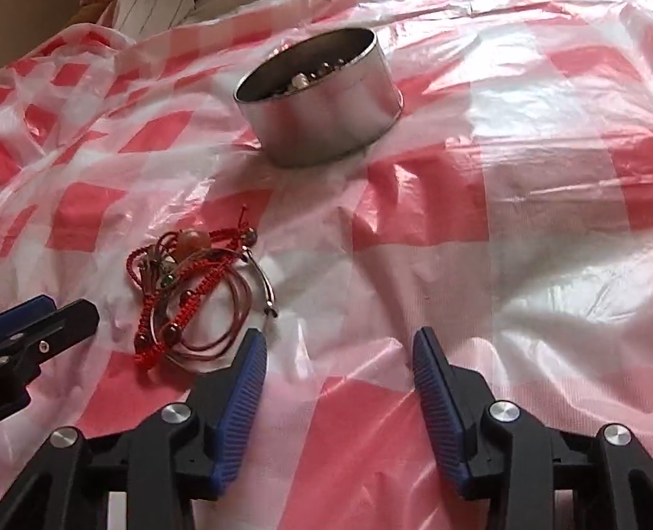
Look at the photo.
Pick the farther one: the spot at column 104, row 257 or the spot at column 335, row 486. The spot at column 104, row 257, it's more distant.
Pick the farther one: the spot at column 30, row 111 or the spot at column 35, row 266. The spot at column 30, row 111, it's more distant.
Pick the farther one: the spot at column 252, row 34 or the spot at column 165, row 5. The spot at column 165, row 5, it's more distant.
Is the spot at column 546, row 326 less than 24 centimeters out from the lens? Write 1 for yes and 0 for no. 1
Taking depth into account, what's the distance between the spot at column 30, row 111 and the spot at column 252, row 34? approx 35.1 centimeters
